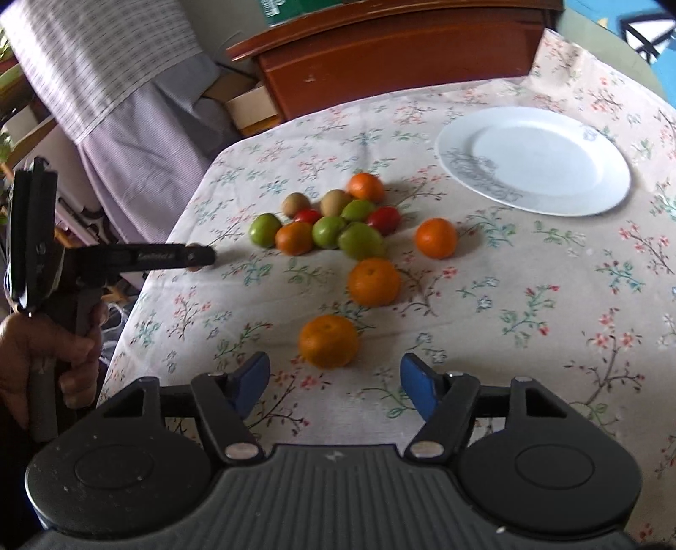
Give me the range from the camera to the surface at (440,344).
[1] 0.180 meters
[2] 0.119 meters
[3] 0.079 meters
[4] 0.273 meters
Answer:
1
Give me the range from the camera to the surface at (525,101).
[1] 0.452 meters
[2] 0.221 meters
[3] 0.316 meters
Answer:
3
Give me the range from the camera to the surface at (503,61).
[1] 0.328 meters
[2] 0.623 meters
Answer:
1
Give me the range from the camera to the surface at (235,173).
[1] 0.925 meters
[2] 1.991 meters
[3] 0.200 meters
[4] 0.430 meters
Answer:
4
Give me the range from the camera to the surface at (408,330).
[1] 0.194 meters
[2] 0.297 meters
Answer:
1
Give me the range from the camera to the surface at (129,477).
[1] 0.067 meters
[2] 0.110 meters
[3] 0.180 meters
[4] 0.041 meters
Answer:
4
